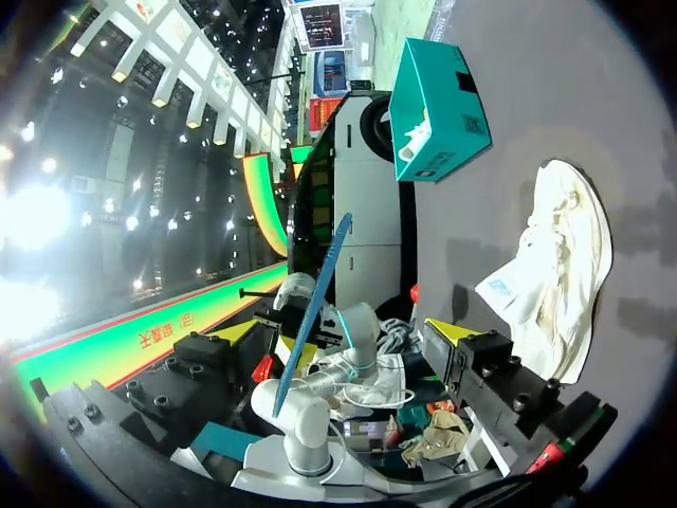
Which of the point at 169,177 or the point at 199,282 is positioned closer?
the point at 169,177

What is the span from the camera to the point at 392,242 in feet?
8.784

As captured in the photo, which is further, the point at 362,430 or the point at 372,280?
the point at 362,430

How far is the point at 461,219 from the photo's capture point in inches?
21.09

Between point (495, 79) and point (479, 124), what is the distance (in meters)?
0.108

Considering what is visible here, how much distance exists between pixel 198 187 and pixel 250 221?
2.224 metres

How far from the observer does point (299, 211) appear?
2.769 m

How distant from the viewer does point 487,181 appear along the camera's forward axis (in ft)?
1.283

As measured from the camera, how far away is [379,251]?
2.670m

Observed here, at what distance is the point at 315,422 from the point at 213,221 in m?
6.422

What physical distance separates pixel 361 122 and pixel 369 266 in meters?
1.830

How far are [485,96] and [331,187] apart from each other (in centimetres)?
252.9

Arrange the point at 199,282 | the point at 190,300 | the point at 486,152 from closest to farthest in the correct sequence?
the point at 486,152 < the point at 190,300 < the point at 199,282

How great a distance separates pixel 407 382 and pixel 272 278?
6638 millimetres

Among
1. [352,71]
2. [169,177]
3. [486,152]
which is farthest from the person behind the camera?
[352,71]

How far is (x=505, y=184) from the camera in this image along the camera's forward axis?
1.078 ft

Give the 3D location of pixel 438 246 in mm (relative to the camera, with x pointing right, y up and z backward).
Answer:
(324, -9, -717)

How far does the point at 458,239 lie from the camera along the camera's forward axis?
0.561 metres

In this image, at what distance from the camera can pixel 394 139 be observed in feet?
2.286

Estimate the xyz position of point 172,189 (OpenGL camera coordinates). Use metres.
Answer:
(-4.088, 1.285, -4.148)

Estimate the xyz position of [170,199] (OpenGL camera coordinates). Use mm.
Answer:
(-4103, 1047, -4121)

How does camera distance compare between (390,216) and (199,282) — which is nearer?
(390,216)

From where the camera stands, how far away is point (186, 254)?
4655mm
